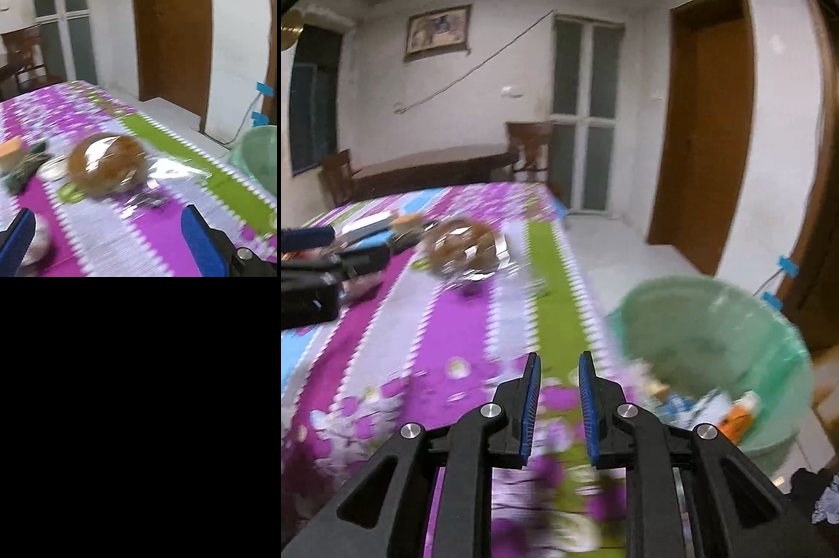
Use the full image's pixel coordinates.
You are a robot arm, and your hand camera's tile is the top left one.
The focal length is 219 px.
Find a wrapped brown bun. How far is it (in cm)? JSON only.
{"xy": [107, 165], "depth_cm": 23.7}
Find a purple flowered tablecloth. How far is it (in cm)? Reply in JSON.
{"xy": [93, 276], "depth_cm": 16.9}
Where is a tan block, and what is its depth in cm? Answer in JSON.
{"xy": [7, 148], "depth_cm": 29.6}
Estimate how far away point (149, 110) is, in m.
2.077
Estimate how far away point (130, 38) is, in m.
1.995
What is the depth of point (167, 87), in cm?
213.4
